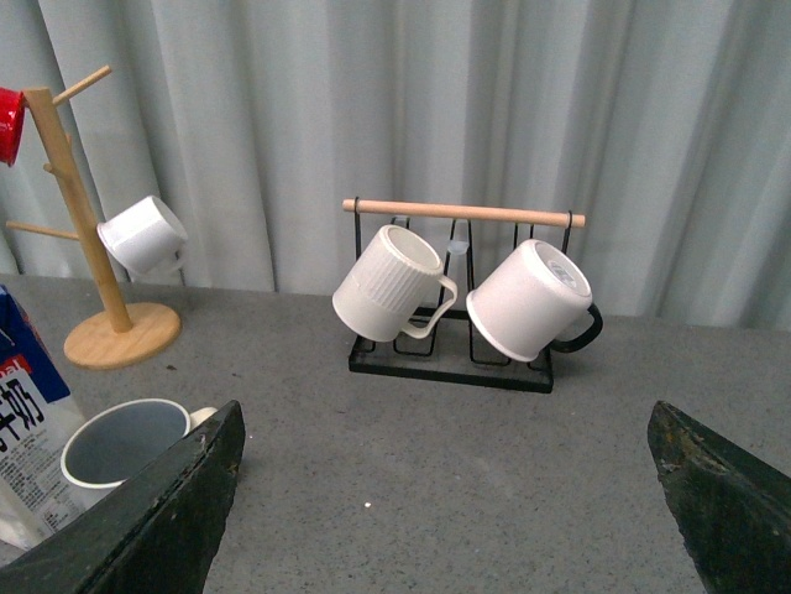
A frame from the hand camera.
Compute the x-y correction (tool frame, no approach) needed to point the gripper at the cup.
left 21.7 cm, then down 21.2 cm
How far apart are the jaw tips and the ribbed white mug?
about 38.1 cm
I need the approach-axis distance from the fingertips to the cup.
about 19.5 cm
